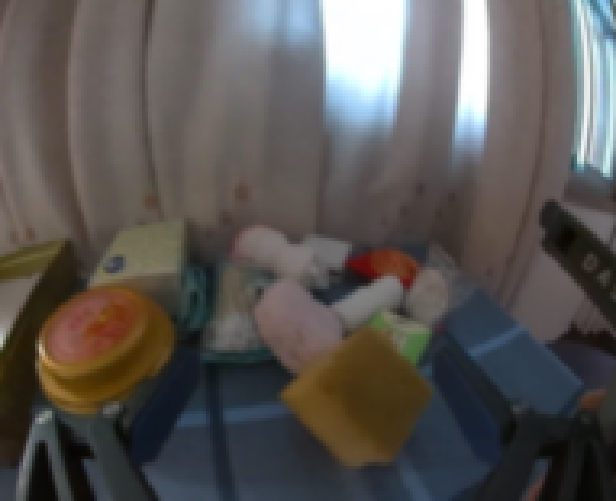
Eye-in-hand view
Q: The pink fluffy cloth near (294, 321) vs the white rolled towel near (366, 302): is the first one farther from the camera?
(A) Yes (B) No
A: B
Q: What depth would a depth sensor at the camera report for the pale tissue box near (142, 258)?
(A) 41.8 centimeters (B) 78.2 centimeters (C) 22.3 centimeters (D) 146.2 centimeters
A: C
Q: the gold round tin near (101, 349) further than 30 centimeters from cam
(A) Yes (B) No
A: B
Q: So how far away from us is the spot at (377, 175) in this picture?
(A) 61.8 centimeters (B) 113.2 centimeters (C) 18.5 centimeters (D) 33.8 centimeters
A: D
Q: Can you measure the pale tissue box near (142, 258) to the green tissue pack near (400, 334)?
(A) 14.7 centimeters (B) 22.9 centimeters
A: B
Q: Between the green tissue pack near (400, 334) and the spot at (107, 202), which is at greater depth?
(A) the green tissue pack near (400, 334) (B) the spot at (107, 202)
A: B
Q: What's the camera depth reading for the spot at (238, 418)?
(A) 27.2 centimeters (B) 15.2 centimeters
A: B
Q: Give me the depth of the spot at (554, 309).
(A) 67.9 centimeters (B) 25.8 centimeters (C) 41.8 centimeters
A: A
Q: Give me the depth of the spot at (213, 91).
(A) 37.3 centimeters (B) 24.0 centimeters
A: B
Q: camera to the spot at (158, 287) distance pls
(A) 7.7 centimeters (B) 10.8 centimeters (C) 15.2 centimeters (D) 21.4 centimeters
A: D
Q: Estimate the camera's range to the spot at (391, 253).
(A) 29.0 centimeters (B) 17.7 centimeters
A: A
